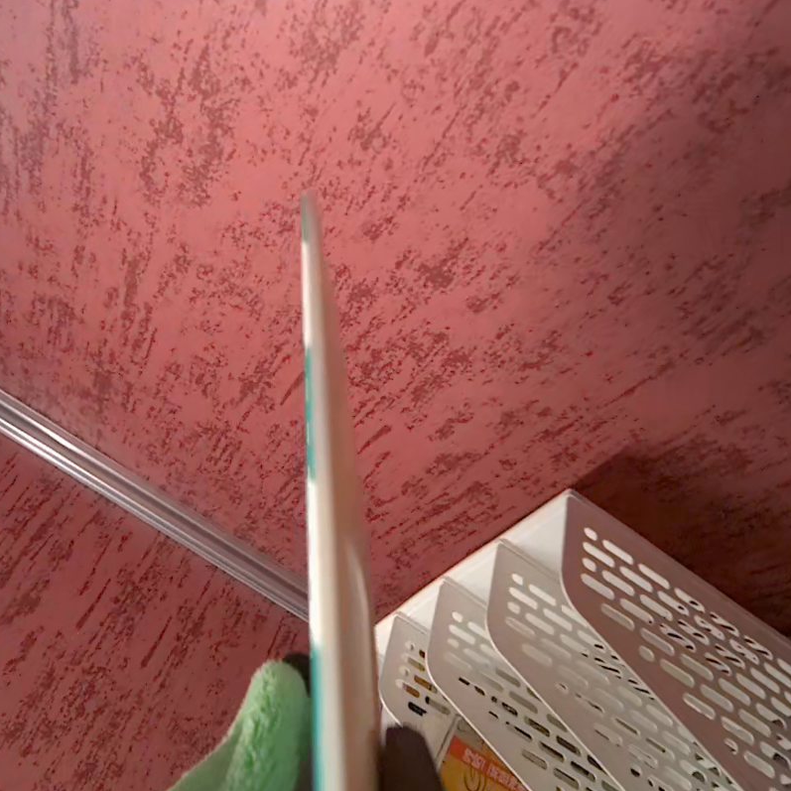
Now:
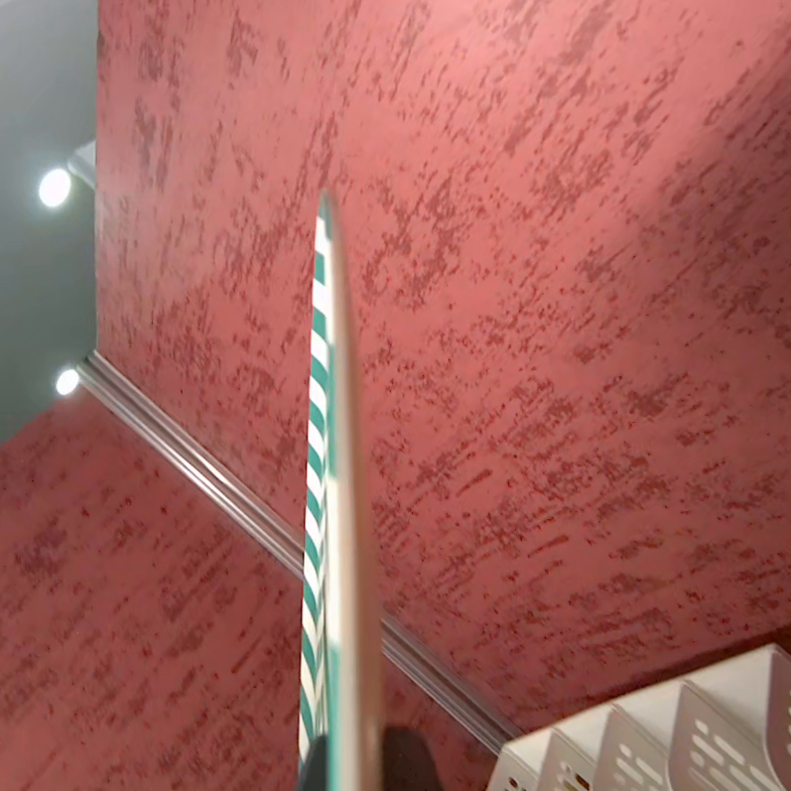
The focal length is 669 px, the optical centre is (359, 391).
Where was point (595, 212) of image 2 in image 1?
[357, 72]
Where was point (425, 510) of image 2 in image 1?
[254, 425]
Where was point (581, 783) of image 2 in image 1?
[421, 656]
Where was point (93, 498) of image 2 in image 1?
out of view
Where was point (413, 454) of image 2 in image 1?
[231, 366]
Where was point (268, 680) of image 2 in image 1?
[119, 628]
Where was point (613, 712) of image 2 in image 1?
[444, 584]
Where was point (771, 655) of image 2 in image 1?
[567, 499]
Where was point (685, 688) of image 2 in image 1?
[500, 547]
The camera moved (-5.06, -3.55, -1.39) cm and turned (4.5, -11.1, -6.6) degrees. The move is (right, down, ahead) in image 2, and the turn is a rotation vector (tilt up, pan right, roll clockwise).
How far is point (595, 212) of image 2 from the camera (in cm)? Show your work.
Match in image 1: (357, 72)
Lens distortion: small, but non-square pixels can throw off triangulation
Depth by eye ≈ 39.8 cm
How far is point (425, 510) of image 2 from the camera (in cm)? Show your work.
Match in image 1: (254, 425)
Lens distortion: small
Without the rotation = (254, 425) rotated by (-4.5, 11.1, 6.6) degrees = (378, 472)
Shift in x = 378 - 425 = -47 px
Pixels from centre = 378 - 359 = 19 px
Depth = (focal length · move right - pixels from centre · move ahead) / shift = (669 · (-5.06) - 19 · (-1.39)) / (-47) = (-3385.14 - (-26.41)) / (-47) = -3358.73 / (-47) = 71.5 cm
